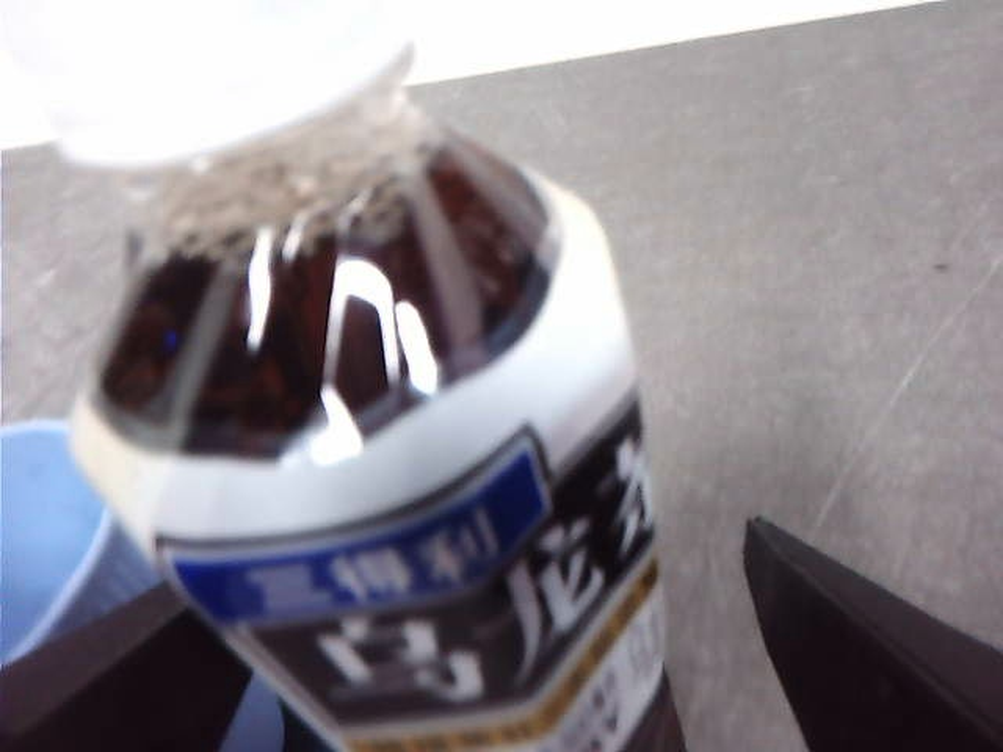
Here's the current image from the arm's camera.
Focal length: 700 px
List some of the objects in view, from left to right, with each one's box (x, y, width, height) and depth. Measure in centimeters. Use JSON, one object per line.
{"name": "blue plastic cup", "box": [0, 420, 284, 332], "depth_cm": 19.7}
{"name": "oolong tea bottle", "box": [34, 0, 648, 752], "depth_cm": 5.8}

